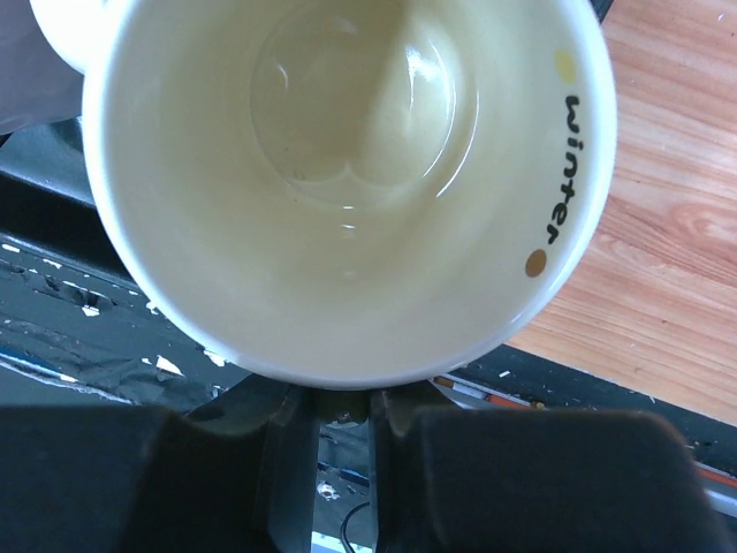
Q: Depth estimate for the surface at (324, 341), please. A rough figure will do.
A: The surface at (324, 341) appears at a camera distance of 10 centimetres.
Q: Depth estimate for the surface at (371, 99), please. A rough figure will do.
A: The surface at (371, 99) appears at a camera distance of 15 centimetres.
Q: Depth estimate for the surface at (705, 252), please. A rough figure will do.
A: The surface at (705, 252) appears at a camera distance of 17 centimetres.
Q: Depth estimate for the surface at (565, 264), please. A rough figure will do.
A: The surface at (565, 264) appears at a camera distance of 8 centimetres.
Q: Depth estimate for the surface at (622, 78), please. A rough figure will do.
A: The surface at (622, 78) appears at a camera distance of 15 centimetres.
